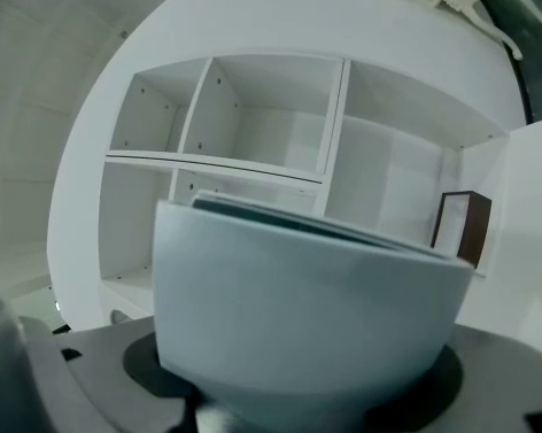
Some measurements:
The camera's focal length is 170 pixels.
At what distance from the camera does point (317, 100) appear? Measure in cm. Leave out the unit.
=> 44.9
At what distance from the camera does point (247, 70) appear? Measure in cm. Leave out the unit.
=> 37.4
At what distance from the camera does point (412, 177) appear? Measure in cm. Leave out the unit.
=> 47.6
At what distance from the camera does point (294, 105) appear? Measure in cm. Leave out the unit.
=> 50.2
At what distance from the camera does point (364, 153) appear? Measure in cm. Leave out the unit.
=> 50.8
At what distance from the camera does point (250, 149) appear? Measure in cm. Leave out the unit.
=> 57.4
